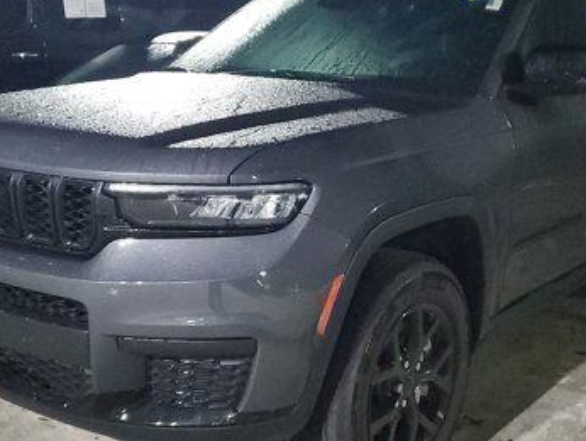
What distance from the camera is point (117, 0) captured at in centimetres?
753

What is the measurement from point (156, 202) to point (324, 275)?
0.48 m

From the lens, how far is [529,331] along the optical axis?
451 cm

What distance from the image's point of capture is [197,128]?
2.56 m

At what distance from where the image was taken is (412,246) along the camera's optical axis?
2.92 m

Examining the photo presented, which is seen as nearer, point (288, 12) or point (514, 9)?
point (514, 9)

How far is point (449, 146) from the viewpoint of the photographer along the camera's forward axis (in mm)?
2878

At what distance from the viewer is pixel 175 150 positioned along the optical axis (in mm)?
2381

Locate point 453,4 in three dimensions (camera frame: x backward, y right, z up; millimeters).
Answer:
(-3582, 648, 873)

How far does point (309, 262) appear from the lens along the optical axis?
2346mm

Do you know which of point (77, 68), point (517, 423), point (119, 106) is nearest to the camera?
point (119, 106)

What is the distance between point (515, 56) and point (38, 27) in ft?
15.3

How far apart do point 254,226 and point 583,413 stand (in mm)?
1940

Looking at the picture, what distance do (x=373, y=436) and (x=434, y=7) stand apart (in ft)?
5.87

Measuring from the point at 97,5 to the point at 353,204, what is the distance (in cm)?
546

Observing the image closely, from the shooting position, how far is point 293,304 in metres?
2.32

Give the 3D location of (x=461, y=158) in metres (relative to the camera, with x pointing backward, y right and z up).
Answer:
(-2.91, 0.56, 0.20)

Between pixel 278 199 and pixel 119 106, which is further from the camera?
pixel 119 106

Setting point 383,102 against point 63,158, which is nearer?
point 63,158

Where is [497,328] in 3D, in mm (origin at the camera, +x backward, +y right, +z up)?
(-3320, 771, -406)

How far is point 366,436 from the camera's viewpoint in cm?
268

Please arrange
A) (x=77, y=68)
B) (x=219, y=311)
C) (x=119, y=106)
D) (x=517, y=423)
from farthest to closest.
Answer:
(x=77, y=68), (x=517, y=423), (x=119, y=106), (x=219, y=311)

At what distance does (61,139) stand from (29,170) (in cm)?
13
